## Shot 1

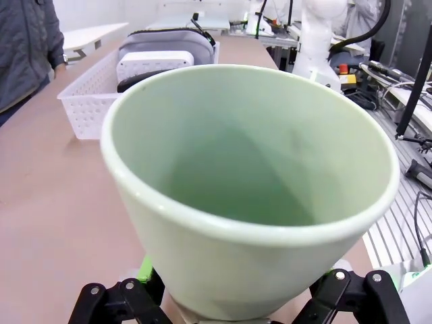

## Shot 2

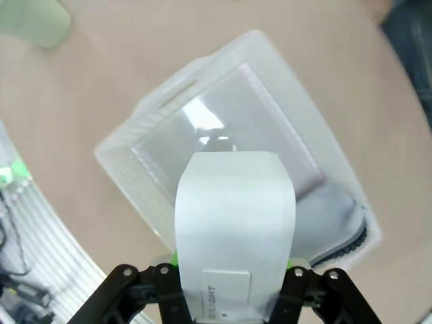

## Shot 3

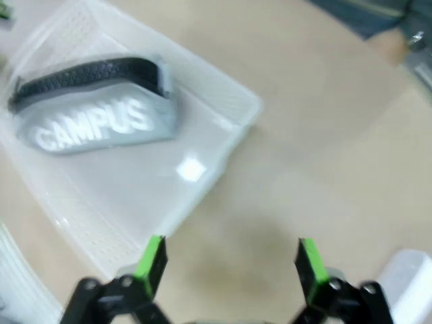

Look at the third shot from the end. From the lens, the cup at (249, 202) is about 141 mm away.
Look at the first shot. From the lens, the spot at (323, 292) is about 82 mm away.
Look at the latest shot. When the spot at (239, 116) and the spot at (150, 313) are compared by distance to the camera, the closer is the spot at (150, 313).
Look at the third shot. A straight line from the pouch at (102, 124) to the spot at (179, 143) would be 93 mm long.
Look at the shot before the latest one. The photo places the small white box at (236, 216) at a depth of 83 mm.
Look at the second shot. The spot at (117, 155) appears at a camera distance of 266 mm.
